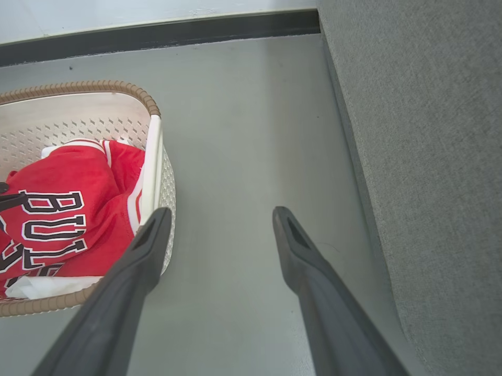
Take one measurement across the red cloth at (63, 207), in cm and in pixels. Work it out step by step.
Physical size: about 14.9 cm
Edges: (58, 276), (68, 143)
Size in the image = sqrt((68 - 58)^2 + (276 - 143)^2) = 133 px
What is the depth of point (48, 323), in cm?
31.8
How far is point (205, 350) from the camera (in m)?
0.298
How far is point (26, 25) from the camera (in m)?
0.457
